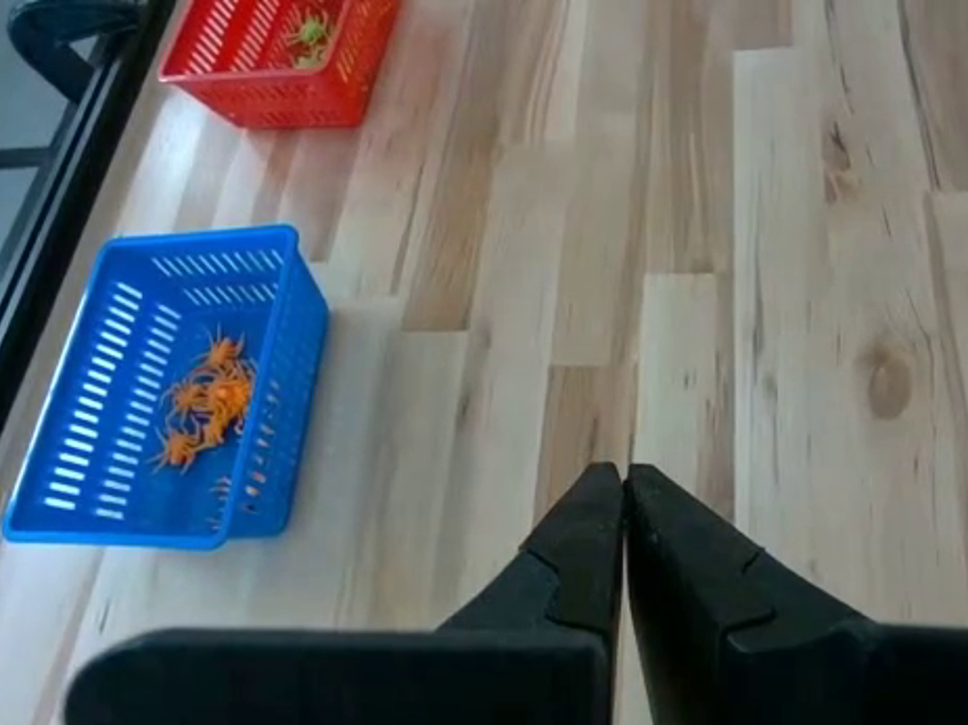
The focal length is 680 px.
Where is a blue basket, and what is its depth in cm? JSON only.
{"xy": [180, 289], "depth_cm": 37.0}
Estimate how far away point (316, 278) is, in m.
0.381
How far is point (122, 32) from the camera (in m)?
0.474
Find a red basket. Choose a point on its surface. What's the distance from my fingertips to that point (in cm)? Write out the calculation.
Where the fingertips would meet: pixel (627, 500), depth ≈ 11.0 cm
Red basket: pixel (233, 55), depth ≈ 43.4 cm
Forward = object depth - fingertip depth = 43.4 - 11.0 = 32.4 cm
Right of the fingertips ≈ -22.4 cm
Down from the fingertips ≈ -23.1 cm
Total distance = sqrt(forward^2 + right^2 + down^2) = sqrt(32.4^2 + (-22.4)^2 + (-23.1)^2) = 45.7 cm
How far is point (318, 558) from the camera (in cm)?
31.9
